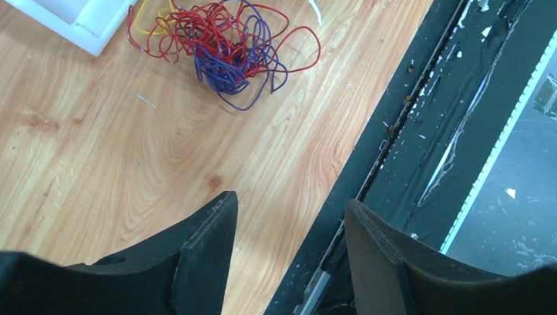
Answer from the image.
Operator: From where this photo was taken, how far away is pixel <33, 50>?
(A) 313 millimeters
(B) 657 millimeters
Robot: (A)
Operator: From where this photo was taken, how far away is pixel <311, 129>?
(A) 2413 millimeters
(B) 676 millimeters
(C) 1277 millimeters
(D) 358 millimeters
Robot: (D)
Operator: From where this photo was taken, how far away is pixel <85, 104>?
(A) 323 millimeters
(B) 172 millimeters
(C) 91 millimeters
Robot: (A)
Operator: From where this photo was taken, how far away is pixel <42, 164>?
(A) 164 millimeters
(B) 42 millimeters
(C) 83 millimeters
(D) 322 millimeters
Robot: (D)
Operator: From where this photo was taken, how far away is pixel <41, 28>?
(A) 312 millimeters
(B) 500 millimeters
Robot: (A)
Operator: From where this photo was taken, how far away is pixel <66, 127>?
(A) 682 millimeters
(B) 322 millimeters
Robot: (B)
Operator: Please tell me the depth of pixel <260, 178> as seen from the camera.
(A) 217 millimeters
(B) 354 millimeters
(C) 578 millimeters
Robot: (B)
